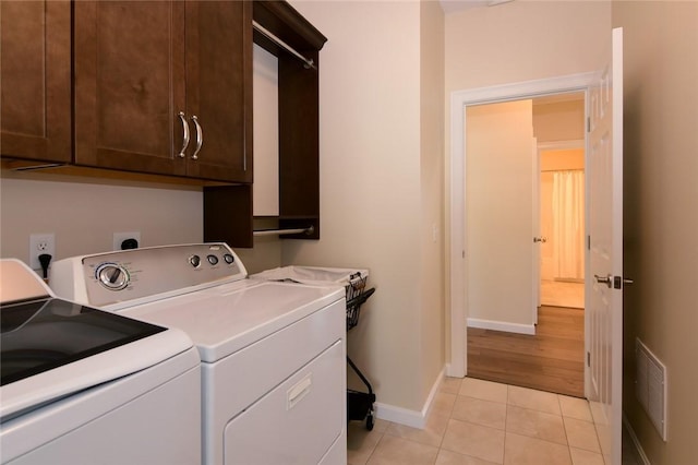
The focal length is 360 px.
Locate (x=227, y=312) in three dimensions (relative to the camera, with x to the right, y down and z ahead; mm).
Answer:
(-370, 244, 1090)

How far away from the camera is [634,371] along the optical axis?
6.41 feet

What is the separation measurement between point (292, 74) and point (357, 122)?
1.77 feet

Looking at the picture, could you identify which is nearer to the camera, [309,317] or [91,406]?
[91,406]

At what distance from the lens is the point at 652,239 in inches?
67.1

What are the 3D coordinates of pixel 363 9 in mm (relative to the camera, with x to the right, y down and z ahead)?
(87, -1312, 2107)

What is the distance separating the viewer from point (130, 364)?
650 mm

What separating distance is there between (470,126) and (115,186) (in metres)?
3.41

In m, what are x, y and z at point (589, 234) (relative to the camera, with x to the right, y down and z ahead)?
(1.54, 0.01, 2.29)

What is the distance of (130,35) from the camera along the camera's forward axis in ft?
3.67

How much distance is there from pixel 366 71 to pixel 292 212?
96 cm

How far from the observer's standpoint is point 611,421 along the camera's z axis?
163 centimetres

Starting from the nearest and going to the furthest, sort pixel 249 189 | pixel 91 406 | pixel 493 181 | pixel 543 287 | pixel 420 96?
pixel 91 406, pixel 249 189, pixel 420 96, pixel 493 181, pixel 543 287

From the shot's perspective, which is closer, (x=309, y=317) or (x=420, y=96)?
(x=309, y=317)

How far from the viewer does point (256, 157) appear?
6.91ft

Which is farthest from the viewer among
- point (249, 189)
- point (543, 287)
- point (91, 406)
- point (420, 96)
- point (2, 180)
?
point (543, 287)

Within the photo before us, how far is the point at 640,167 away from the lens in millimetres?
1863

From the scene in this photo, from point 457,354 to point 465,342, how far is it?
0.37 ft

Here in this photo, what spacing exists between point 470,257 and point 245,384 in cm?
341

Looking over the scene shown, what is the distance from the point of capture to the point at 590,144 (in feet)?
7.54

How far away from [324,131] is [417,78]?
63 cm

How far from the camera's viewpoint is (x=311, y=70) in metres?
2.22
